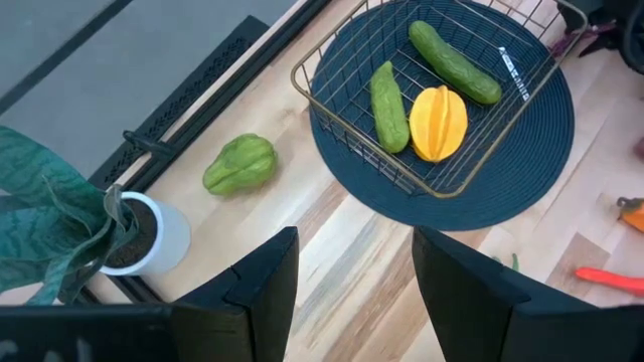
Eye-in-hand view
### Which would survive longer if the image were gradually cropped from the right: the yellow fruit seen at (439, 114) or the spiky potted plant?
the spiky potted plant

### A scan reads the image's pixels row by row starting from the top. Which does it reach first, the green fruit seen at (243, 167) or the spiky potted plant?
the green fruit

### If the green fruit seen at (243, 167) stays put and the spiky potted plant is nudged so they touch, which way is the spiky potted plant nudged, left or right, as the camera sees it?
right

### If a printer prints this photo starting from its top edge, which of the green fruit seen at (243, 167) or the spiky potted plant gets printed first?
the green fruit

### If the green fruit seen at (243, 167) and the yellow fruit seen at (439, 114) swapped places, on which side of the yellow fruit seen at (439, 114) would the green fruit seen at (243, 167) then be in the image, left or right?
right

